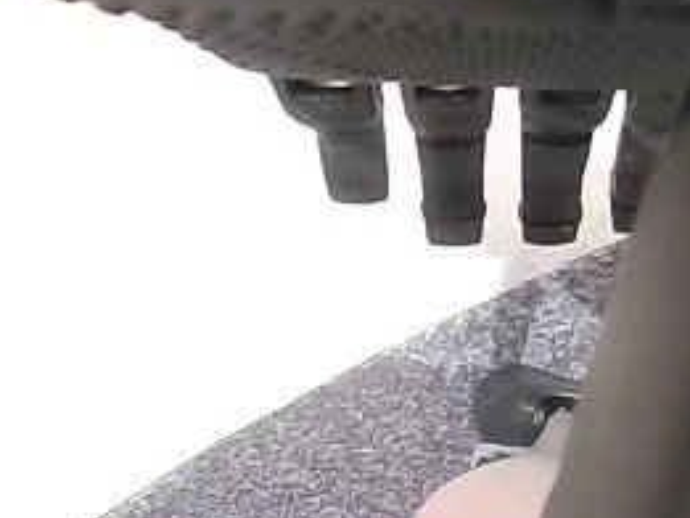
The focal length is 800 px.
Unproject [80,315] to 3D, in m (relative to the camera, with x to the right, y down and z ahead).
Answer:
(-0.173, 0.038, 0.577)

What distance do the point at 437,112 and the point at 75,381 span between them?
470 mm

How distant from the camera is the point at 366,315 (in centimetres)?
53.5

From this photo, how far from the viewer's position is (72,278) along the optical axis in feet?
1.905

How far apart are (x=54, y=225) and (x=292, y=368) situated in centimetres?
19.0

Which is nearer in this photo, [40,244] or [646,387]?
[646,387]

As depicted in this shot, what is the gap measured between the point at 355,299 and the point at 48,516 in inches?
9.70

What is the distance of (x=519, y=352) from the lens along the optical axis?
513 millimetres

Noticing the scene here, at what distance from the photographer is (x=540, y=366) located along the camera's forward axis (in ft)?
1.670

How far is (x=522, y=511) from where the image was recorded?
10.29 inches

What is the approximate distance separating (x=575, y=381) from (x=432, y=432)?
0.099m

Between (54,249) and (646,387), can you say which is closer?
(646,387)

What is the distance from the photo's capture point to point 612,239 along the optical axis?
1.665 feet

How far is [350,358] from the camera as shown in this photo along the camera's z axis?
0.535 metres

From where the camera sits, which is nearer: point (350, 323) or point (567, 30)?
point (567, 30)

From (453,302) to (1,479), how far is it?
1.053 feet

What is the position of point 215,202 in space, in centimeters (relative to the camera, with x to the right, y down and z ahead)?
(-8.4, -3.8, 56.4)

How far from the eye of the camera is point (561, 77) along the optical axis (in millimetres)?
83

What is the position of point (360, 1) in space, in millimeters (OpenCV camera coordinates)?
(2, -22, 71)

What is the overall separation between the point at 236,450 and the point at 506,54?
0.493 metres

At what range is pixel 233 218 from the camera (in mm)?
560
